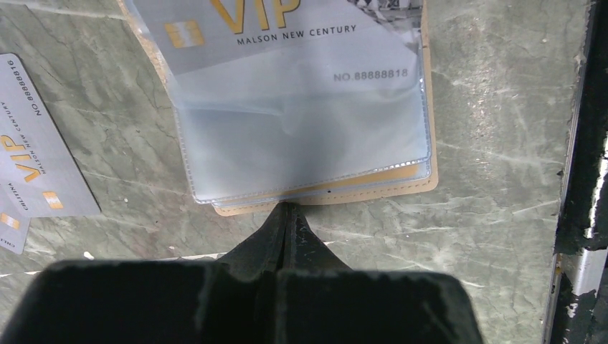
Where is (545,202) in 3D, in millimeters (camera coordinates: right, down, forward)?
(104, 12, 132)

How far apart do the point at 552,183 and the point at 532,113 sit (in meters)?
0.034

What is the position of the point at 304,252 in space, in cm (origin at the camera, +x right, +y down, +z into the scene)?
(0.0, 2.2, 8.6)

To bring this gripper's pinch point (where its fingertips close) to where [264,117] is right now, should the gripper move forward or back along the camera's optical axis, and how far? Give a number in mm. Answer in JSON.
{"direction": "back", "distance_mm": 33}

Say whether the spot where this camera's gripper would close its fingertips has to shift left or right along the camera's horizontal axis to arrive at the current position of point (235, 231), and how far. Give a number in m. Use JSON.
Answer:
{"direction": "left", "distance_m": 0.030}

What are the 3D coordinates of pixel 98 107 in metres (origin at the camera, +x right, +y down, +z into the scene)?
(-0.093, -0.030, 0.140)

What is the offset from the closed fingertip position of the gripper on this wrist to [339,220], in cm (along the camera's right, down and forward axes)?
(2.4, 0.5, 0.2)

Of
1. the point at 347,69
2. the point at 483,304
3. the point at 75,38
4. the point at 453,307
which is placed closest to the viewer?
the point at 453,307

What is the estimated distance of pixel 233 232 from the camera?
16.5cm

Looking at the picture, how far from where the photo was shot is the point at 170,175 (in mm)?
153

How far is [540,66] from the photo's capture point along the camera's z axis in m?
0.107

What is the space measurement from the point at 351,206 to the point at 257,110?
0.064 m

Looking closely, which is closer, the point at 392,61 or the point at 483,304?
the point at 392,61

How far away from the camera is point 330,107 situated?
0.111 metres

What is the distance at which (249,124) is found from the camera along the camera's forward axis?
0.119m

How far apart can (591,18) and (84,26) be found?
18.2cm

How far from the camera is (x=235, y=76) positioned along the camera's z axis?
0.367 ft

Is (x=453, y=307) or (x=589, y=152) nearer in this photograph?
(x=453, y=307)

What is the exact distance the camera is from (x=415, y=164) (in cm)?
12.4

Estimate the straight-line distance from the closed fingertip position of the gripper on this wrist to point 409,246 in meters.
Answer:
0.061

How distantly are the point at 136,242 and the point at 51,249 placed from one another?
0.065 metres

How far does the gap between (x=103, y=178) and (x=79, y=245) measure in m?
0.061

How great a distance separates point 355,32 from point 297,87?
26mm

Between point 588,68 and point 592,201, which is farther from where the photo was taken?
point 592,201

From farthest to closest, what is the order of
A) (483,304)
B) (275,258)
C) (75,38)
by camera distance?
(483,304) > (75,38) > (275,258)

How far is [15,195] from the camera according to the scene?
17.4 cm

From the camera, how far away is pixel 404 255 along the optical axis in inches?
6.16
